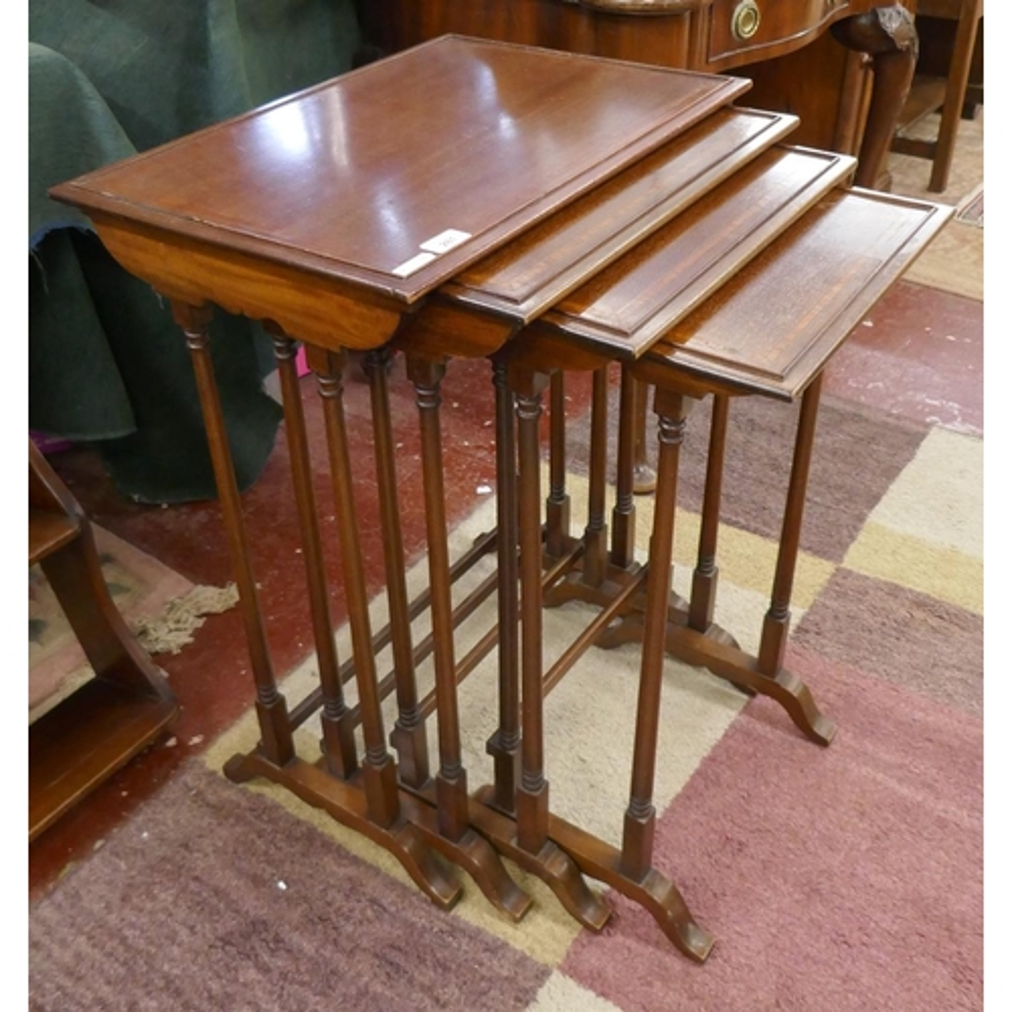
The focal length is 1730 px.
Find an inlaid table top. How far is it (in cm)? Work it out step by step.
Location: (405, 164)
Endpoints: (53, 195), (745, 86)
Size in pixels = sqrt((745 - 53)^2 + (195 - 86)^2) = 701 px
Real size ≈ 59.8 cm
Distance = focal length * real size / size in pixels = 1730 * 59.8 / 701 = 147.6 cm
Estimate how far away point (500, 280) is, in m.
1.34
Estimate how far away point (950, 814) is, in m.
1.77
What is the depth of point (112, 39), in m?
1.94
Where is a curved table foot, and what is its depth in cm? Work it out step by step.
Location: (353, 818)
Endpoints: (233, 755), (462, 891)
Size in pixels = sqrt((462 - 233)^2 + (891 - 755)^2) = 266 px
Real size ≈ 26.7 cm
Distance = focal length * real size / size in pixels = 1730 * 26.7 / 266 = 173.7 cm
